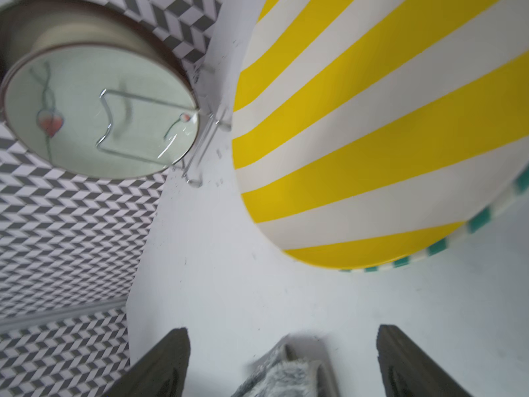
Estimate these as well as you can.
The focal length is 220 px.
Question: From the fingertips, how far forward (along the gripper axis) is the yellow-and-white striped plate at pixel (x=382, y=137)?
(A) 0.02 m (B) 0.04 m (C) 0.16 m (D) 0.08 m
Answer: (D)

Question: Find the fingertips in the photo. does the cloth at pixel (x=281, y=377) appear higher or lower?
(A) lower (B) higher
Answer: (A)

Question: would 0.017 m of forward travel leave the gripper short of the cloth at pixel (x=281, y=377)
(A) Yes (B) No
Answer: (A)

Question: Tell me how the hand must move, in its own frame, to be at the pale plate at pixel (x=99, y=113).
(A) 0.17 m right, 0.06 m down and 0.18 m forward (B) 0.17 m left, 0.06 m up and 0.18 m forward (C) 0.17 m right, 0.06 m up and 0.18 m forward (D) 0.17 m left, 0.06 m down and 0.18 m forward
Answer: (B)

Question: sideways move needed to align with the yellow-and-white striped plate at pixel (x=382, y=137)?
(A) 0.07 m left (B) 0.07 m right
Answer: (B)

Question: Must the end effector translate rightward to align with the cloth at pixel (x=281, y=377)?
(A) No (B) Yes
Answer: (B)

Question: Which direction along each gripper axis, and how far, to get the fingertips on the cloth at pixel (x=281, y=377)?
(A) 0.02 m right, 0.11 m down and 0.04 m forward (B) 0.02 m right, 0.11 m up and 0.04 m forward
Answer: (A)

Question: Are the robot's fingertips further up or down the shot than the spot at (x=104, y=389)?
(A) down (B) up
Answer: (B)

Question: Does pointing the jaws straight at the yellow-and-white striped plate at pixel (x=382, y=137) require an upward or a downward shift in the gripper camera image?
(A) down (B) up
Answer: (B)

